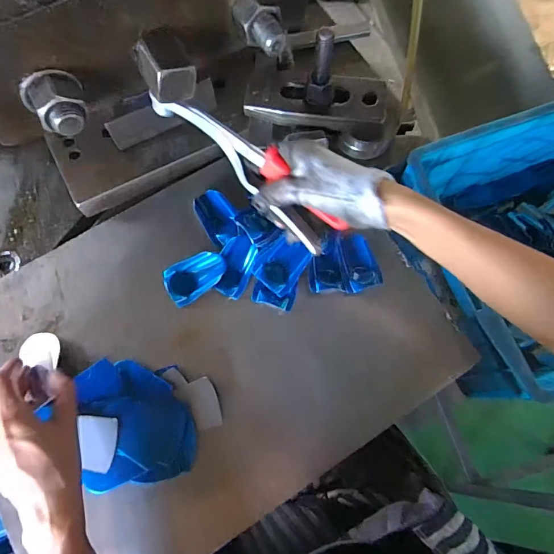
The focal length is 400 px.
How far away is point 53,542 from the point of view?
0.290 m

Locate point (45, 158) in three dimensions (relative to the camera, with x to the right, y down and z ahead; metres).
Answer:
(-0.277, -0.141, 0.475)

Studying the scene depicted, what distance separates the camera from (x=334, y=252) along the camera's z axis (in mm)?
438

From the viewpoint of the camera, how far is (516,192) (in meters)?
0.627

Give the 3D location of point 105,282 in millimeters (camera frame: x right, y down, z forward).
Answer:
(-184, 6, 425)

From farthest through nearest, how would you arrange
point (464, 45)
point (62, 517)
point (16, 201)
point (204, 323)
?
point (464, 45), point (16, 201), point (204, 323), point (62, 517)

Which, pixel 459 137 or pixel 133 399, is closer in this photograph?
pixel 133 399

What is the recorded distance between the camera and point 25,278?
431 mm

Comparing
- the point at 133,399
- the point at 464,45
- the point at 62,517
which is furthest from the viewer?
the point at 464,45

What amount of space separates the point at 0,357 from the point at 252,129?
14.25 inches

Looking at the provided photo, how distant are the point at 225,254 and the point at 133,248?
10.3 centimetres

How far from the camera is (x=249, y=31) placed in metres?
0.277

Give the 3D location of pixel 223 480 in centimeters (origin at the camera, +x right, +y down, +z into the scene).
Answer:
(-5.0, 19.2, 37.5)

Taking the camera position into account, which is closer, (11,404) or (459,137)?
(11,404)

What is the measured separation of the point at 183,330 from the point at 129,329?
0.180 feet

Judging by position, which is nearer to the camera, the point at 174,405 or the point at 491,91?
the point at 174,405

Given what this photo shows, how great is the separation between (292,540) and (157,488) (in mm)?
184

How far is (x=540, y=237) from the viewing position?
54.6 cm

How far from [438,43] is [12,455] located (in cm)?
181.0

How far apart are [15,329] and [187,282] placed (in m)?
0.183

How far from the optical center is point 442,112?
162.5cm

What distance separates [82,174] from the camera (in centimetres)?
44.6

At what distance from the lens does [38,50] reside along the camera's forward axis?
0.784 ft
